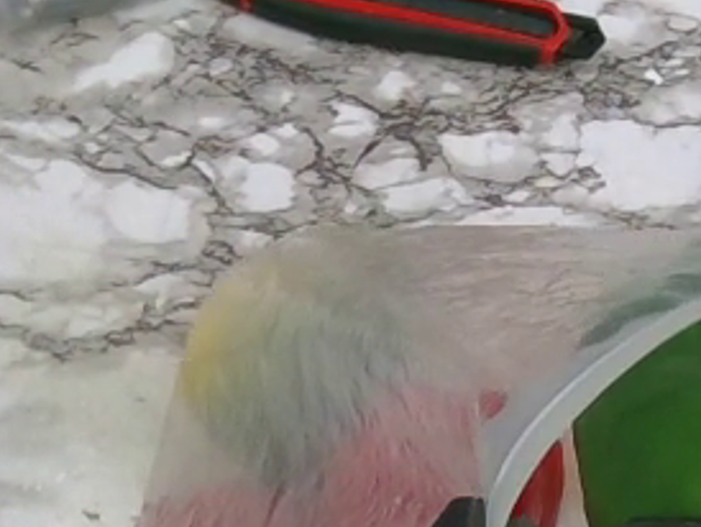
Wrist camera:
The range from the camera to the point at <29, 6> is 42.0 cm.
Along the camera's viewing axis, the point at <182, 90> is 42.4 cm out.
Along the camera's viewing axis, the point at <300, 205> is 40.8 cm out.
